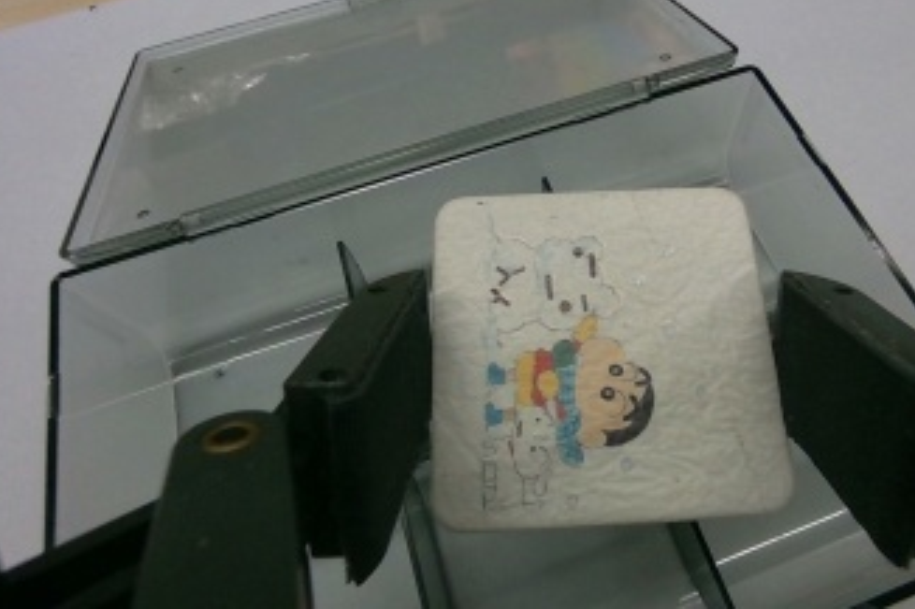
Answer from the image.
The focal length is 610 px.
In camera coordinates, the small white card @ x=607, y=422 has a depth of 3.4 in.
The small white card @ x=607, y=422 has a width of 1.9 in.
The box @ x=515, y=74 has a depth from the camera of 8.7 in.
